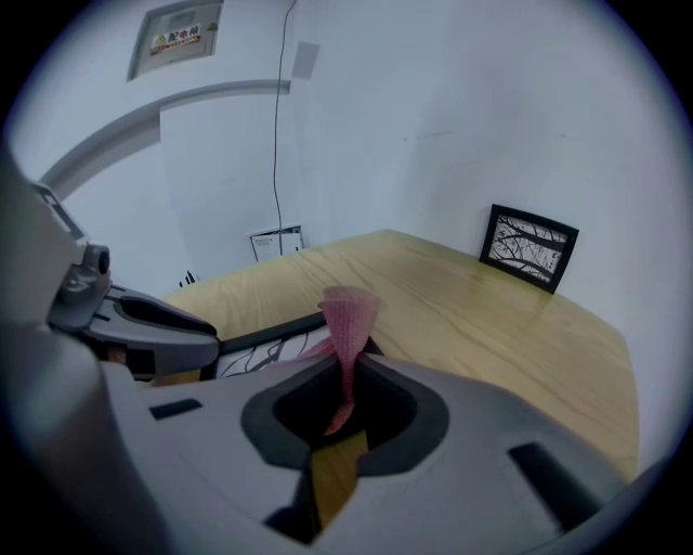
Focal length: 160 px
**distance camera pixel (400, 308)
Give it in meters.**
0.182 meters

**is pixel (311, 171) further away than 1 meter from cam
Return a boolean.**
false

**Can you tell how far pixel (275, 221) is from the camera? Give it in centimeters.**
83.2 centimeters

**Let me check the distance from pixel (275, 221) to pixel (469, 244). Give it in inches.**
34.4 inches

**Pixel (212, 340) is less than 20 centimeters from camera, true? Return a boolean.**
true

